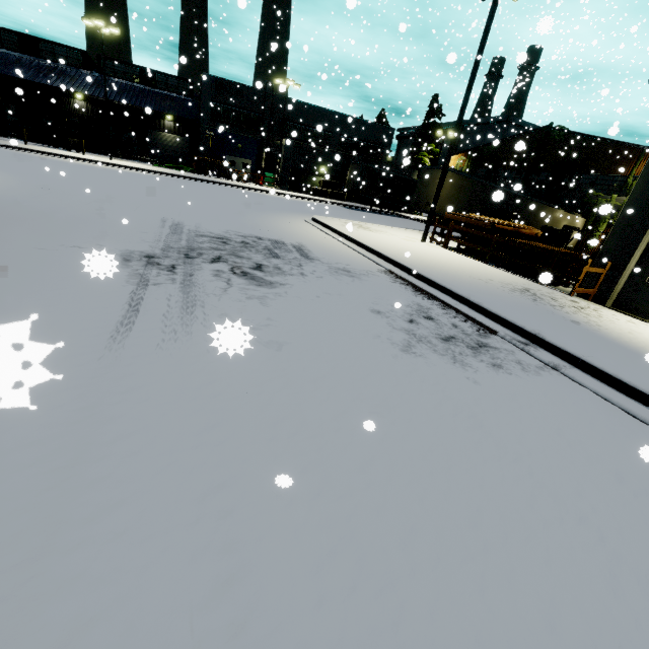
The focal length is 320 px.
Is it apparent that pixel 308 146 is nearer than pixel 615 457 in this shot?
No

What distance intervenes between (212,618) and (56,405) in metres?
2.20

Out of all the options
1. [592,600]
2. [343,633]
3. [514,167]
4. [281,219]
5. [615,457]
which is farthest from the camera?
[514,167]

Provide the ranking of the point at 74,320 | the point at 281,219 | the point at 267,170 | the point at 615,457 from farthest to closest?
1. the point at 267,170
2. the point at 281,219
3. the point at 74,320
4. the point at 615,457

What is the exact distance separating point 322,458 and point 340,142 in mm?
48082

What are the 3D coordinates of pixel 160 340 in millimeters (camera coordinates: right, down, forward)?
(-2027, 195, 4016)

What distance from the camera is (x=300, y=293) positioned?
656cm

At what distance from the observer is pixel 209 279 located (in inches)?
250

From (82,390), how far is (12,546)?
1419 mm

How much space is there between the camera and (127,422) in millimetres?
2746

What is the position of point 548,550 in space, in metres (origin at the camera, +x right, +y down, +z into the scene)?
(1.64, 1.66, 2.38)

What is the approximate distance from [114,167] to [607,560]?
33.2 meters

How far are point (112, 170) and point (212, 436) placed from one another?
27.5 m

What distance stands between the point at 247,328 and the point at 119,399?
2.26 meters

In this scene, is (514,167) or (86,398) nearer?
(86,398)

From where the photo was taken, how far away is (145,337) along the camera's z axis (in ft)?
13.2

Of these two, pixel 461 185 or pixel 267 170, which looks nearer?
pixel 461 185

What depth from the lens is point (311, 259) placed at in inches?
375

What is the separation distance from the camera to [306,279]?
7.56m

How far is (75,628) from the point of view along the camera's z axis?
1.57 metres

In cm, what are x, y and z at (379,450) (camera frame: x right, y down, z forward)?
(51, 116, 299)

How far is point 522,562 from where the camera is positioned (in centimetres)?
227

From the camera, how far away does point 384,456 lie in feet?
9.64
